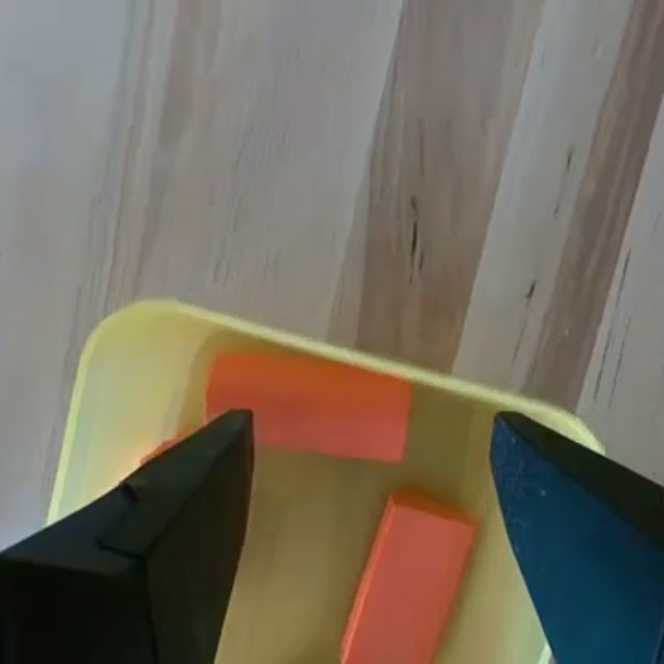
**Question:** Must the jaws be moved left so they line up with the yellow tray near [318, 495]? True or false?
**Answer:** true

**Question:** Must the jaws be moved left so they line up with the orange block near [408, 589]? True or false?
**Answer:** false

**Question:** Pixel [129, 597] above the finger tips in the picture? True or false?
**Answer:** False.

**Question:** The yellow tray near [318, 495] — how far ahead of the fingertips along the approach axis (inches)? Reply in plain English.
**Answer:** Looking down the gripper's axis, the fingertips are behind the yellow tray near [318, 495] by 3 inches.

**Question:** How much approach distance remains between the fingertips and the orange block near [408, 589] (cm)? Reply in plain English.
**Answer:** Looking down the gripper's axis, the fingertips are behind the orange block near [408, 589] by 6 centimeters.

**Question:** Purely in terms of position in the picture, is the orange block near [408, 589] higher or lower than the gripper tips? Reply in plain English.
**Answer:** The orange block near [408, 589] is lower in the picture.

